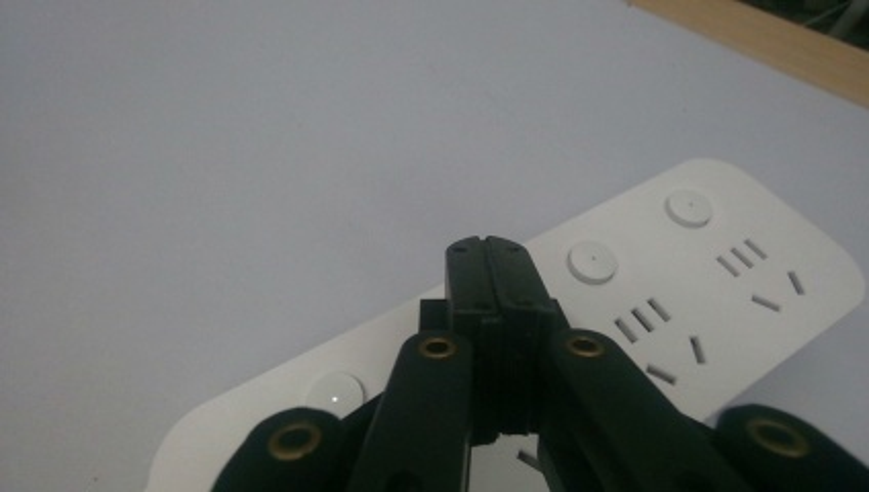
**Give me the depth of the round button @ [593, 263]. (Unit: mm) Digits only.**
129

**I'm curious how wide the round button @ [593, 263] is. (Unit: mm) Digits only.**
14

